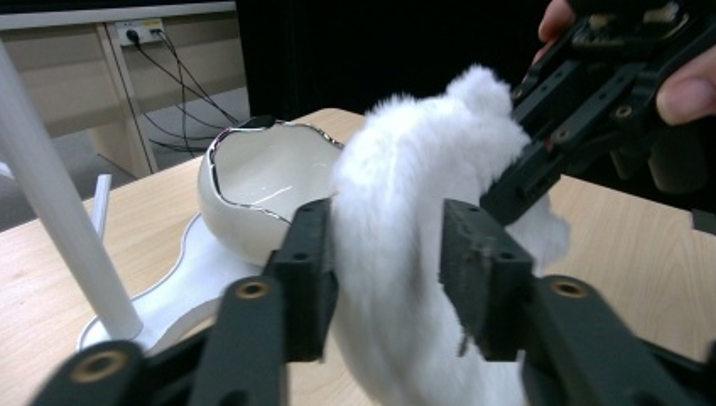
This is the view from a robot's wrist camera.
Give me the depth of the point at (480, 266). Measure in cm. 8 centimeters.
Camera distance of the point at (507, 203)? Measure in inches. 6 inches.
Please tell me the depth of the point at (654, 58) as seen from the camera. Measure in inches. 6 inches.
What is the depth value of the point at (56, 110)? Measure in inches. 47 inches.
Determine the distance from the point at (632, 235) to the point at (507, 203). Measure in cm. 31 centimeters.
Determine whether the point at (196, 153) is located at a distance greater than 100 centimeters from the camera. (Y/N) Y.
